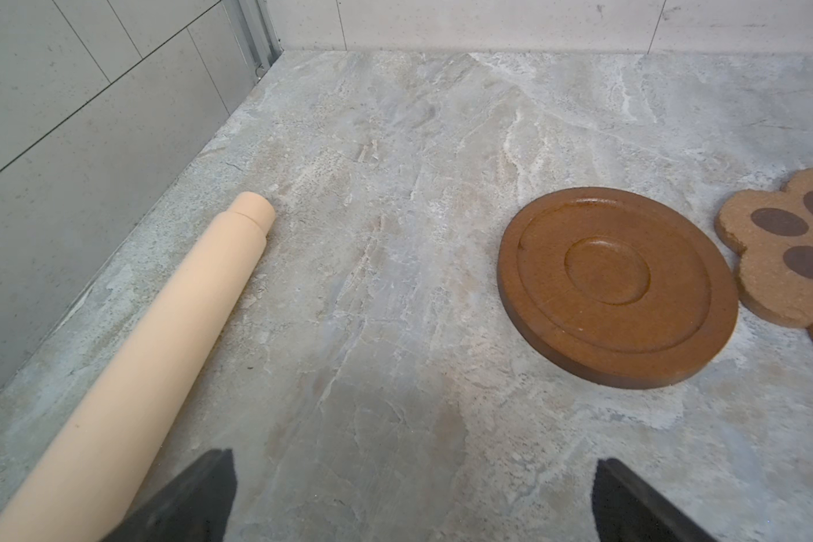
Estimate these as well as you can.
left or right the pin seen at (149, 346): Left.
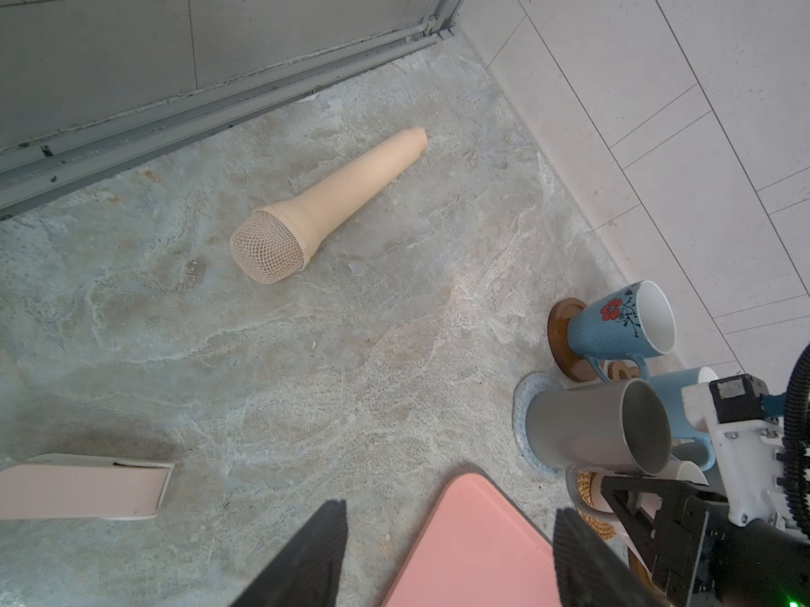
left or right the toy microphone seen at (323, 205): Left.
